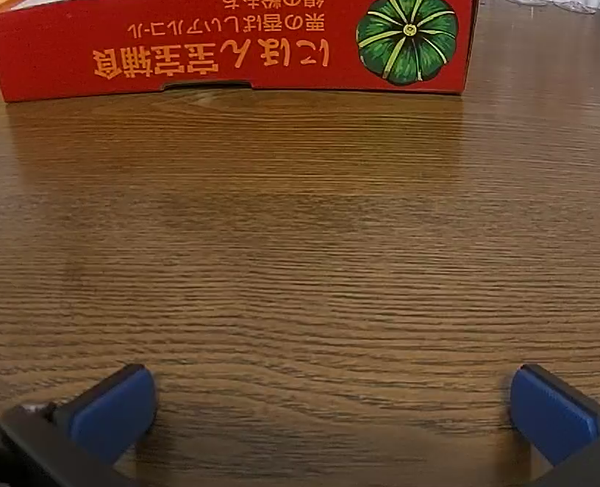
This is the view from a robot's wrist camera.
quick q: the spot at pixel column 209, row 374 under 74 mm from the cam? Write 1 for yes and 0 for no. 0
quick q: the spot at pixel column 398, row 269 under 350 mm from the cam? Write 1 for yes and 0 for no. 1
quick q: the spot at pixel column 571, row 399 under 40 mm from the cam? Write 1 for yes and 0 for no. 0
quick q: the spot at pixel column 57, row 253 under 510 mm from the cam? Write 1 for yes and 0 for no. 1
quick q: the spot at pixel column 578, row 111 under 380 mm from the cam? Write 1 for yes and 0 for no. 1
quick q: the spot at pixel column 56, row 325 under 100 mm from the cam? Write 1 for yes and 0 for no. 0
